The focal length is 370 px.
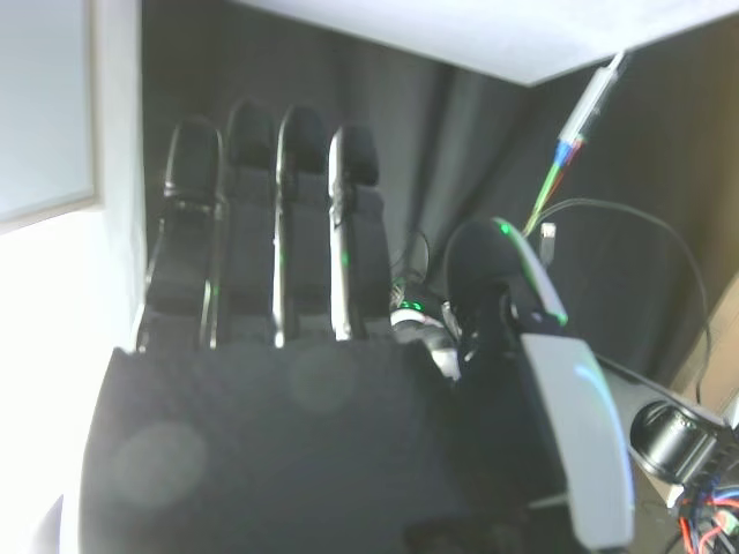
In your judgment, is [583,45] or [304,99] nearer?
[583,45]

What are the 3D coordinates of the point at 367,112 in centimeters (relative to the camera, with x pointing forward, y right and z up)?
(71.4, -0.7, 36.2)

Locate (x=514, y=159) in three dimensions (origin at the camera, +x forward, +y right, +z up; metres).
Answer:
(0.735, 0.289, 0.278)

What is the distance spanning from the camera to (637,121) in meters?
0.721

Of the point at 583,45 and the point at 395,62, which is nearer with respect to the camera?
the point at 583,45

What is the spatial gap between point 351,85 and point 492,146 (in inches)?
11.75

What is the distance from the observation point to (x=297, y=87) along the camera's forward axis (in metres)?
0.699

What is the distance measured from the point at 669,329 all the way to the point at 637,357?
104mm

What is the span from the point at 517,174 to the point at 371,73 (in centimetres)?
35.2

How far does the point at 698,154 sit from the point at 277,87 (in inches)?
35.15

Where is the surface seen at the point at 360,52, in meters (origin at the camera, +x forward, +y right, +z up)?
(0.669, -0.019, 0.456)

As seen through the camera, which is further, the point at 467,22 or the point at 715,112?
the point at 715,112

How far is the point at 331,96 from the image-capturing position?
70.5 centimetres

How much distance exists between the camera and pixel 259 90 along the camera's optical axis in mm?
693

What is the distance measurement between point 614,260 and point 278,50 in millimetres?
847

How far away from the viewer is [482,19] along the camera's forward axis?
0.378m

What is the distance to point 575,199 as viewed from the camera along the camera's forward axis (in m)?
0.775

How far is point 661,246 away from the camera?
0.831 m

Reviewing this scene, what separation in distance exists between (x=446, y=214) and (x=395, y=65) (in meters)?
0.302

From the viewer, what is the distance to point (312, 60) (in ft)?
2.227

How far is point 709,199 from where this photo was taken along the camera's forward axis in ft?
2.595
